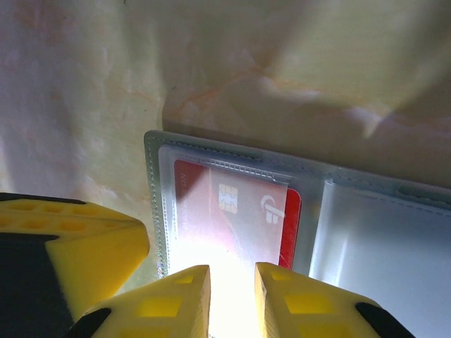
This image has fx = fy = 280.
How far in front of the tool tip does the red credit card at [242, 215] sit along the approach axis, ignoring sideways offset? About 1.8 centimeters.
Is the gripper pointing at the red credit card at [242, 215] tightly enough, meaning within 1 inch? yes
